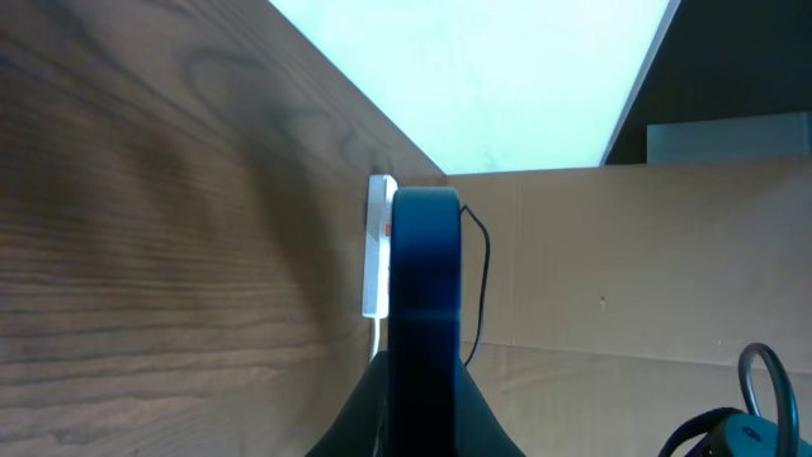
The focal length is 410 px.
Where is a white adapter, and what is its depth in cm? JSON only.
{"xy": [382, 182], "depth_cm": 59.7}
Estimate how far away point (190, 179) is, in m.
0.300
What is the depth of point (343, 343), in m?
0.528
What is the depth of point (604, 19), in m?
0.400
